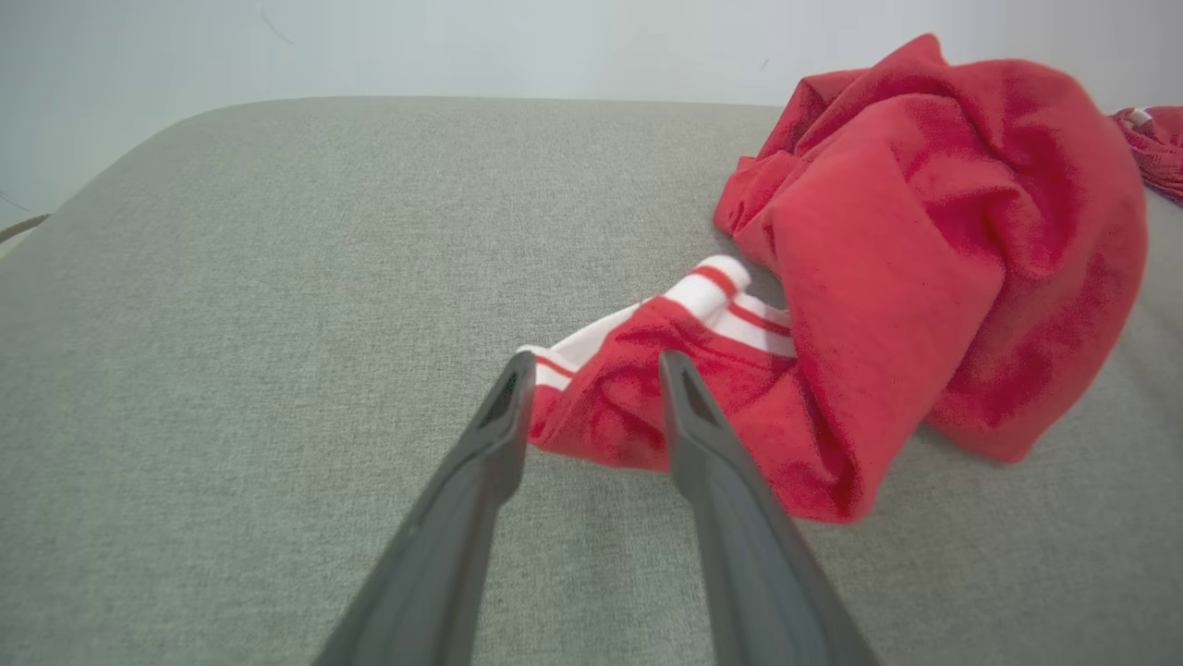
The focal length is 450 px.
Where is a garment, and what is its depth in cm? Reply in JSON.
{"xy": [934, 202], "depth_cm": 13.3}
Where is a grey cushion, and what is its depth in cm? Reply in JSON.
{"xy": [277, 297], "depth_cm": 19.6}
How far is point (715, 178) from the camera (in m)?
0.280
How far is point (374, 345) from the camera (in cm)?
18.2
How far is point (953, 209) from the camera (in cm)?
13.4
